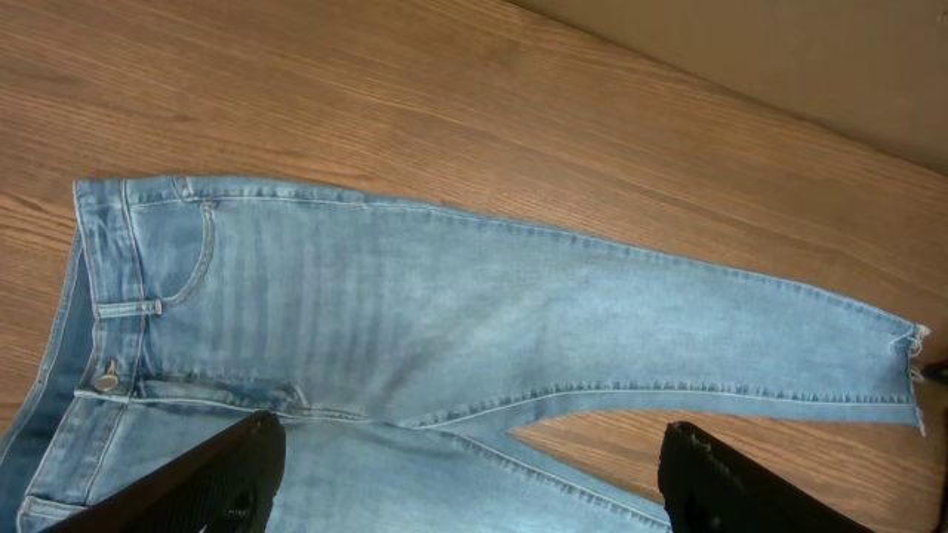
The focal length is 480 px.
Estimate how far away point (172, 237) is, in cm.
44.5
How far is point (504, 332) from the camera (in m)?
0.492
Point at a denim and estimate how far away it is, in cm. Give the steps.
Location: (412, 323)
Endpoints: (46, 354), (913, 354)
Size in the image = 913 − 46 = 867 px
Actual size ≈ 92.1 cm
Depth = focal length × actual size ÷ size in the image = 480 × 92.1 ÷ 867 = 51.0 cm
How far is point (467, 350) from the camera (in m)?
0.483
